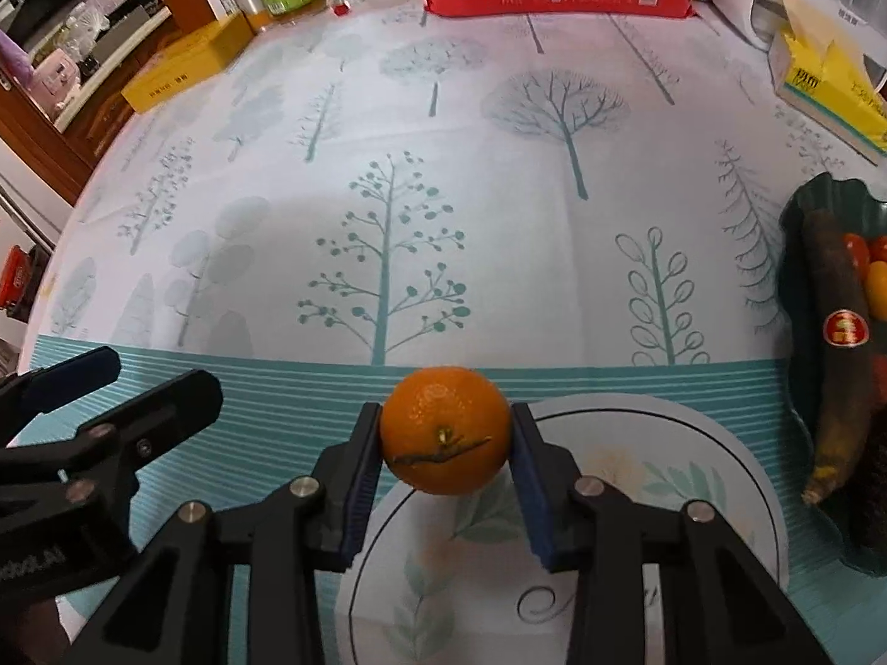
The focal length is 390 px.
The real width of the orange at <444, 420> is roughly 36 mm.
